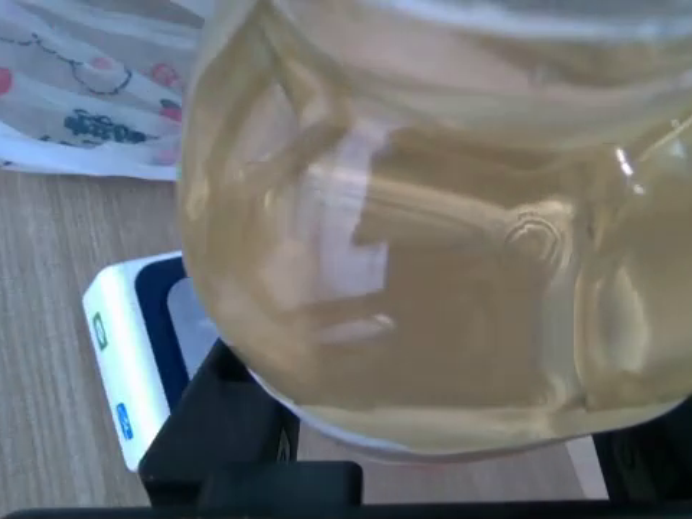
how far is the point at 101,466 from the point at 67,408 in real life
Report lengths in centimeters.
roughly 3.3 cm

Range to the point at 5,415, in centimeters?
roughly 23.1 cm

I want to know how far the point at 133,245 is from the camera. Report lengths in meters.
roughly 0.287 m

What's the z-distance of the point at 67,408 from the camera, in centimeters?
roughly 24.3 cm

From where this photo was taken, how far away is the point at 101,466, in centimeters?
roughly 24.2 cm

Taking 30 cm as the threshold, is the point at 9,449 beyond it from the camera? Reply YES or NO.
NO

